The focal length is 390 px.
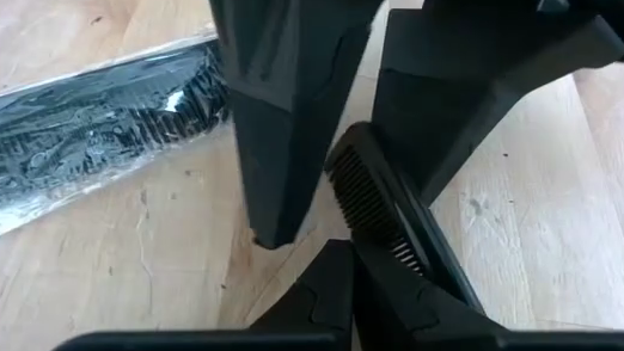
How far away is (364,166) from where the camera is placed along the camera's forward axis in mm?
90

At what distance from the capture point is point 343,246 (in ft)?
0.311

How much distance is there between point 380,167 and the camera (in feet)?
0.288

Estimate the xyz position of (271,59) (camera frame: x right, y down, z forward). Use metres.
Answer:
(-0.006, -0.018, 0.061)

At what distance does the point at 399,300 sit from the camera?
0.068 meters

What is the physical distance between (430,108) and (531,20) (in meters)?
0.027

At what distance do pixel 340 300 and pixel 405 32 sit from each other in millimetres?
67

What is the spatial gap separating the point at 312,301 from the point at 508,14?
76 millimetres

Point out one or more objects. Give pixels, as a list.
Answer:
- wrapped black comb (56, 140)

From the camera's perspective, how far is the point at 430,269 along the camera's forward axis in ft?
0.265

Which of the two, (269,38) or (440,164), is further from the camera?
(440,164)

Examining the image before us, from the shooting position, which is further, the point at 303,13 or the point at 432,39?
the point at 432,39

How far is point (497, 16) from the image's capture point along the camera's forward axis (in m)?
0.088

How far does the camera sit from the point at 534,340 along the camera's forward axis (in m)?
0.035

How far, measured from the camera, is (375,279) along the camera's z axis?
0.078 metres

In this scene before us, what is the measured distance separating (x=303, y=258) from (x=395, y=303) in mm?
46

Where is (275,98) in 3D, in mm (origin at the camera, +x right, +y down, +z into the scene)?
(-6, -13, 65)

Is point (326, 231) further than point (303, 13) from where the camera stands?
Yes
